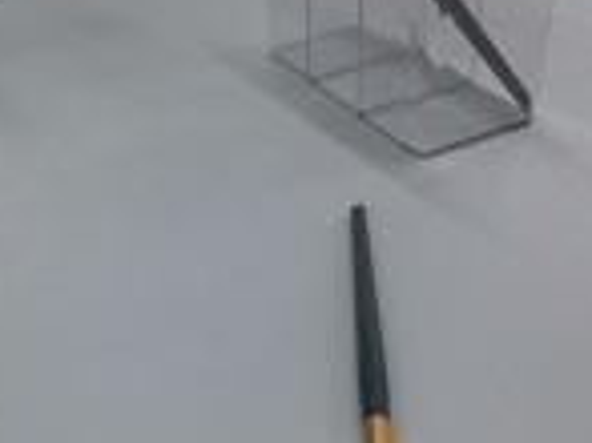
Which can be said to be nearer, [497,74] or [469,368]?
[469,368]

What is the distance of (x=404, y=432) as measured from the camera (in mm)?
234

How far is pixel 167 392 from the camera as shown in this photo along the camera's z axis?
24.8 cm

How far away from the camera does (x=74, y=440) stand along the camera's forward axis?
0.764ft

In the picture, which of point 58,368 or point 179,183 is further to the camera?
point 179,183

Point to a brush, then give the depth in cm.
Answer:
(368, 368), 24.8 cm

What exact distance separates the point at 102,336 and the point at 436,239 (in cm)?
11.8

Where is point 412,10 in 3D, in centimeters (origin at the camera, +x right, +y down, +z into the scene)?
(4.0, -7.4, 32.4)

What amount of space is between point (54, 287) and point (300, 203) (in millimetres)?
96

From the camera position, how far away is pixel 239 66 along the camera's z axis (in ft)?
1.414

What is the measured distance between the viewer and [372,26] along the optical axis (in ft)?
1.142

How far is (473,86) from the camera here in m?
0.346

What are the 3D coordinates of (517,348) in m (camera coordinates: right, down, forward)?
(0.063, 0.037, 0.260)

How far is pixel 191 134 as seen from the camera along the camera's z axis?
1.237ft

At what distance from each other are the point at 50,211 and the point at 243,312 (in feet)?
0.329

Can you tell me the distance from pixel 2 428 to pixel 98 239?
0.309 ft

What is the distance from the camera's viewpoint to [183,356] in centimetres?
26.1

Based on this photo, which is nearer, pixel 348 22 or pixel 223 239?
pixel 223 239
